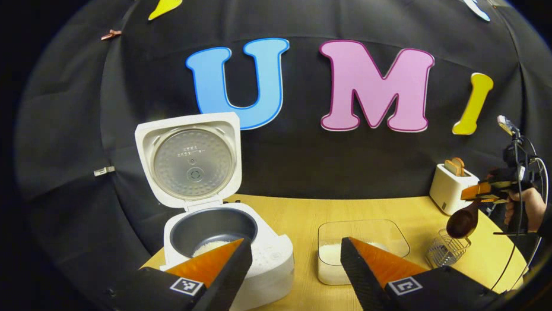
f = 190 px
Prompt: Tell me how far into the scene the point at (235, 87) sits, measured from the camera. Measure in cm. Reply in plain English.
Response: The estimated depth of the point at (235, 87) from the camera is 54.3 centimeters.

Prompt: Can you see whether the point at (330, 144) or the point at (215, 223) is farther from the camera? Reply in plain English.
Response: Of the point at (330, 144) and the point at (215, 223), the one sitting further away is the point at (330, 144).

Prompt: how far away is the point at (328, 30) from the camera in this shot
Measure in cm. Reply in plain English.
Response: The camera is separated from the point at (328, 30) by 41.2 centimeters.

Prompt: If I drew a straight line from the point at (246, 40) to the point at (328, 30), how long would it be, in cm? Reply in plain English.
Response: Taking depth into account, the point at (246, 40) and the point at (328, 30) are 24.0 centimeters apart.

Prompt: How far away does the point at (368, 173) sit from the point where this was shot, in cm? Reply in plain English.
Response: From where the picture was taken, the point at (368, 173) is about 61.6 centimeters away.

